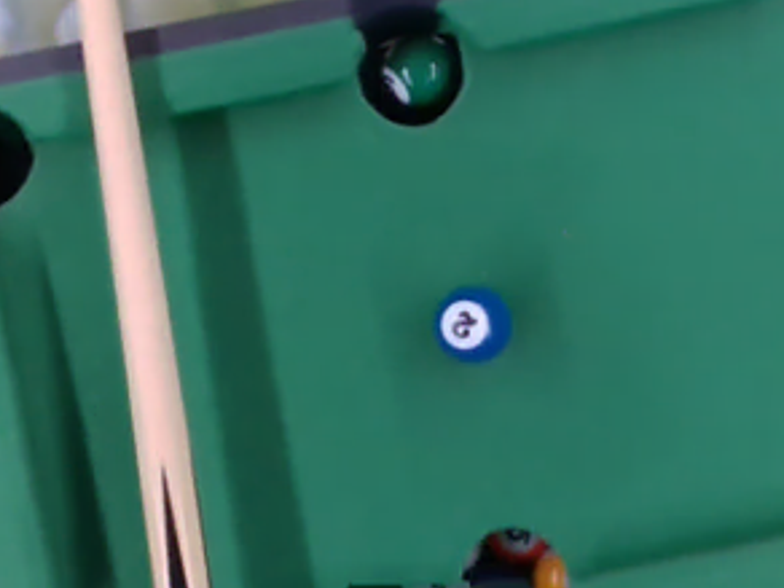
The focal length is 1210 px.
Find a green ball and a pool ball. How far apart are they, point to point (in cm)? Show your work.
Green ball: at (417, 60), depth ≈ 39.8 cm
Pool ball: at (471, 328), depth ≈ 37.1 cm
Difference in the image plane ≈ 8.9 cm
Depth difference = 39.8 - 37.1 = 2.7 cm
Distance = sqrt(difference in the image plane^2 + depth difference^2) = sqrt(8.9^2 + 2.7^2) = 9.3 cm
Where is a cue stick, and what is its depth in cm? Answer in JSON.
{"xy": [130, 221], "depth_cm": 36.3}
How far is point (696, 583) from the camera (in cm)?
38.2
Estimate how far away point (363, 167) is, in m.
0.39
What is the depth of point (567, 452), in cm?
39.5
